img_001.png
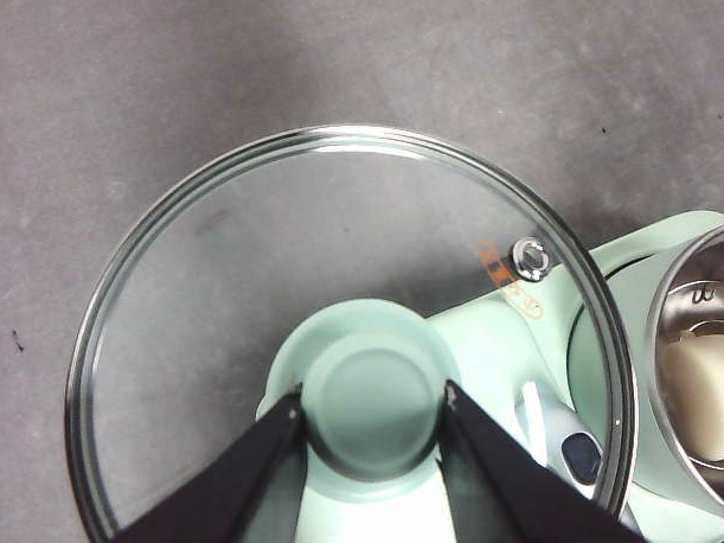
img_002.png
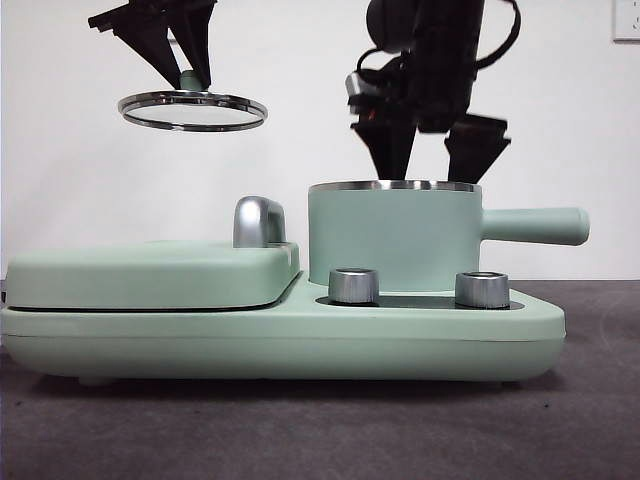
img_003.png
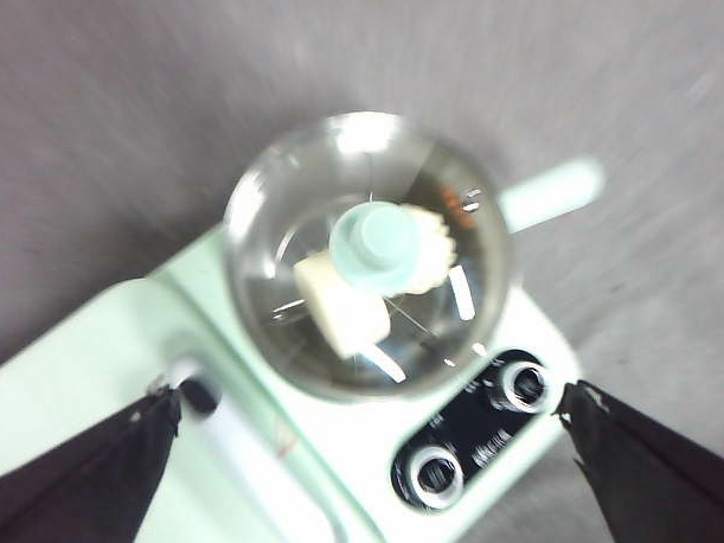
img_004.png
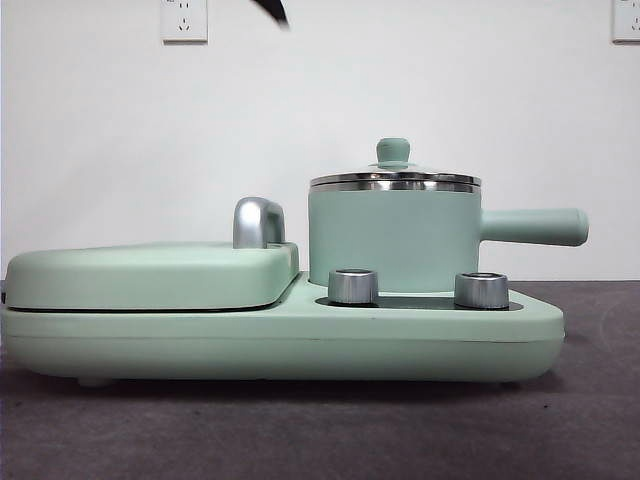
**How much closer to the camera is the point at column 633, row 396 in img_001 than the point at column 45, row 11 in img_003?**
28.4 cm.

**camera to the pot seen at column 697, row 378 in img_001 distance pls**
About 27.6 cm.

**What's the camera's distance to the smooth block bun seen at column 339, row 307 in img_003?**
About 29.1 cm.

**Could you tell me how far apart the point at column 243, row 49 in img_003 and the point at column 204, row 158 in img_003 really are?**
About 10.0 cm.

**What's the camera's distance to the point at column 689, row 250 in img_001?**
About 25.5 cm.

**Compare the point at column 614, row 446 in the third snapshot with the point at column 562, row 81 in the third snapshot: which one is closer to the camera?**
The point at column 614, row 446 in the third snapshot.

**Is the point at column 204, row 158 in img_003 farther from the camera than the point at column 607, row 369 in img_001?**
Yes.

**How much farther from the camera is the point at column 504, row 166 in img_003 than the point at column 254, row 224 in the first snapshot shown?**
7.2 cm.

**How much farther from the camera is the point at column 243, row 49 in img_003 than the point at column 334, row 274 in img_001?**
6.0 cm.

